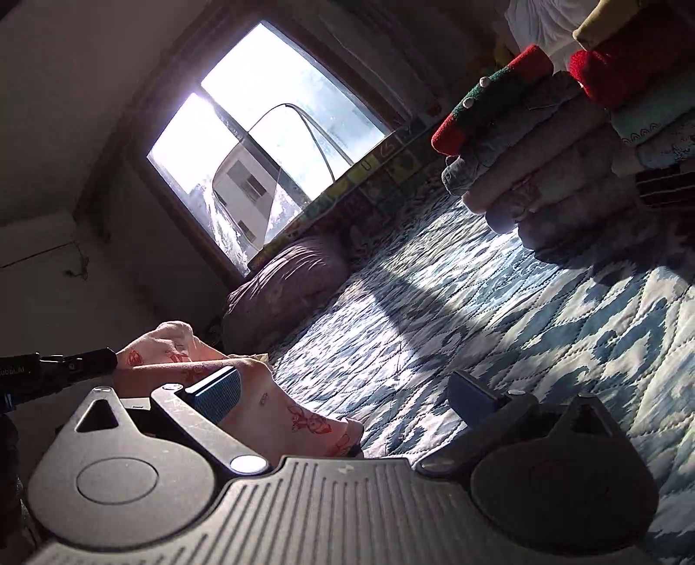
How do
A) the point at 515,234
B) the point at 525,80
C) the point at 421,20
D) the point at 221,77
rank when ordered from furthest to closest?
the point at 221,77 → the point at 421,20 → the point at 515,234 → the point at 525,80

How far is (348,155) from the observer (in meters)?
1.71

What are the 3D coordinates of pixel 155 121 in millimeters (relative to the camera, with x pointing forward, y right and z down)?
(1765, -1322, -1208)

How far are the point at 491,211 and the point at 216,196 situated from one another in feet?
6.20

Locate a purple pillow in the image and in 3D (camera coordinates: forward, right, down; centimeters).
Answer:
(287, 283), at (138.5, -23.9, -4.2)

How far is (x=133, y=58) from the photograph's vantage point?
1.34 m

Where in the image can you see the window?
[261,144]

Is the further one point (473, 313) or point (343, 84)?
point (343, 84)

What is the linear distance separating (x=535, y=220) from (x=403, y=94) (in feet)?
4.86

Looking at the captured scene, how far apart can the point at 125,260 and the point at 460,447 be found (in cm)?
272.9

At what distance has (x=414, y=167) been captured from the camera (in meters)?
1.63

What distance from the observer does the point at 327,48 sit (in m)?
1.48

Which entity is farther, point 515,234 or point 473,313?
point 515,234

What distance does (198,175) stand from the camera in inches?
75.69

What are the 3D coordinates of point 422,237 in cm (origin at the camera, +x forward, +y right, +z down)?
(101.0, 25.7, -17.8)

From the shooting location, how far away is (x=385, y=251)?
4.500ft

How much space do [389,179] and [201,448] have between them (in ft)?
5.80

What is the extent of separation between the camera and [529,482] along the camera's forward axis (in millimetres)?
45

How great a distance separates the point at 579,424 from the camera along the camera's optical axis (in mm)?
64
